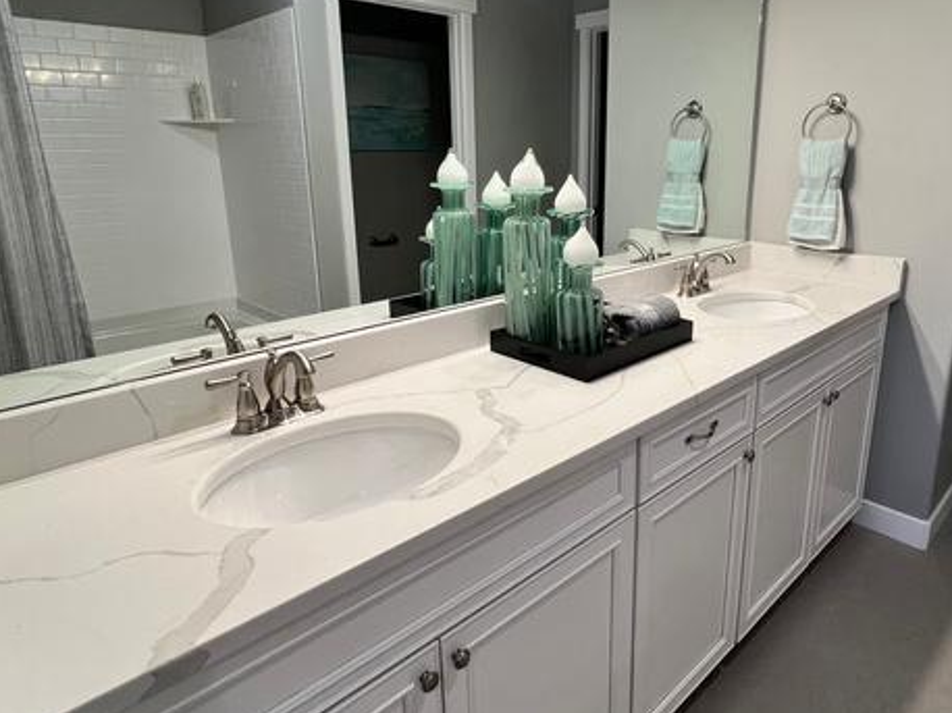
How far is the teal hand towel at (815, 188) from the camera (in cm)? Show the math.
Endpoints: (819, 137), (817, 251)
Physical size ≈ 36.6 cm
Apparent size = sqrt((819 - 817)^2 + (251 - 137)^2) = 114 px
Focal length ≈ 650 px
Distance = focal length * physical size / apparent size = 650 * 36.6 / 114 = 208.7 cm
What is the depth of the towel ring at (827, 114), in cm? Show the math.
Endpoints: (800, 129), (859, 129)
Physical size ≈ 18.5 cm
Apparent size = 859 - 800 = 59 px
Distance = focal length * physical size / apparent size = 650 * 18.5 / 59 = 203.8 cm
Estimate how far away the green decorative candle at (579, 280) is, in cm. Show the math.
Endpoints: (580, 221), (580, 355)
Physical size ≈ 27.9 cm
Apparent size = 355 - 221 = 134 px
Distance = focal length * physical size / apparent size = 650 * 27.9 / 134 = 135.3 cm
